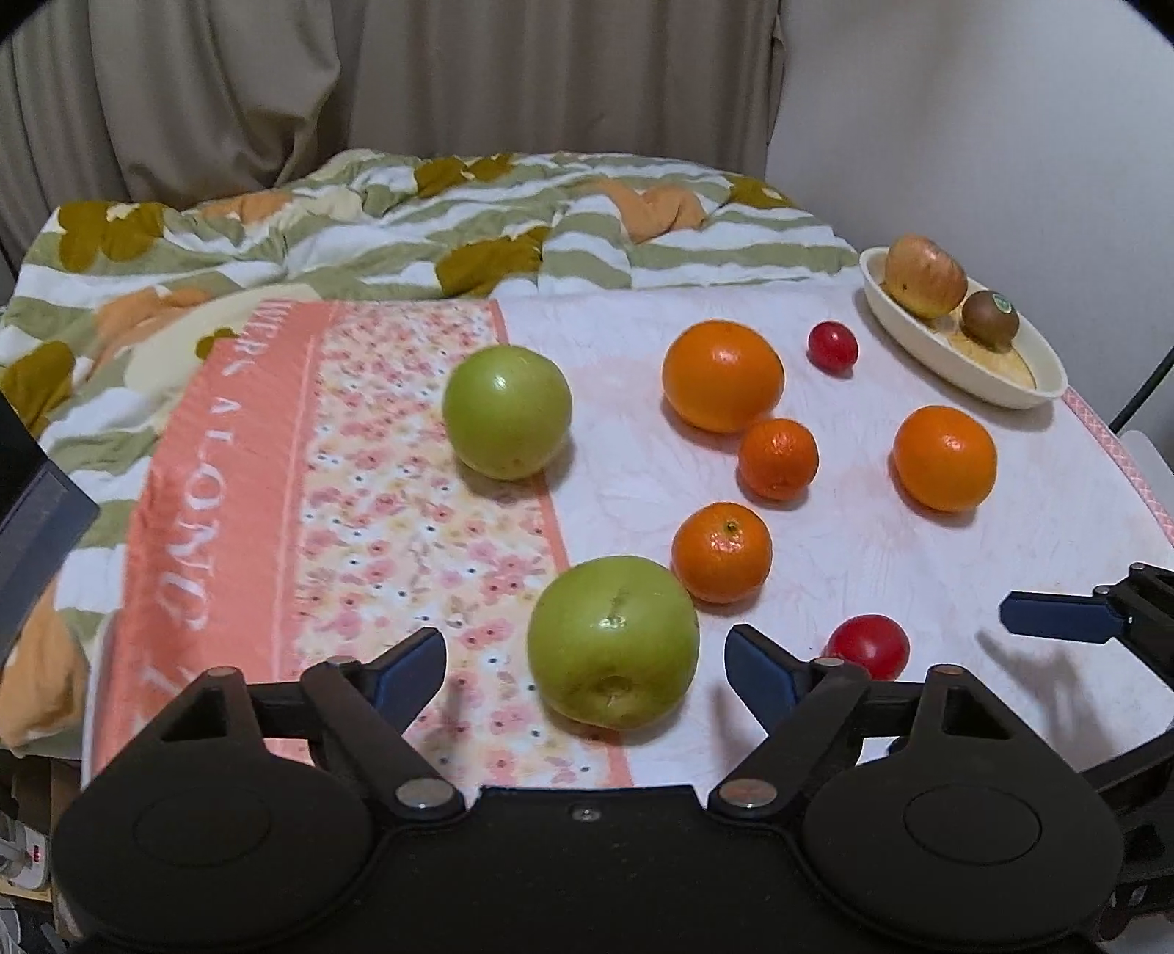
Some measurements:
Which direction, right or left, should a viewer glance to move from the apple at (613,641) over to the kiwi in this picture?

right

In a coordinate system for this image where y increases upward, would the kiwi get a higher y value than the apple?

yes

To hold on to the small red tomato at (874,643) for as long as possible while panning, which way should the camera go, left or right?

right

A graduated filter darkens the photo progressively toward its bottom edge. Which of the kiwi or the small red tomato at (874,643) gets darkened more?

the small red tomato

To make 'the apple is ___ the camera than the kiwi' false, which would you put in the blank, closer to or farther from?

farther from

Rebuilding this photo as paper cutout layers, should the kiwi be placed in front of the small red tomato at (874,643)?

no

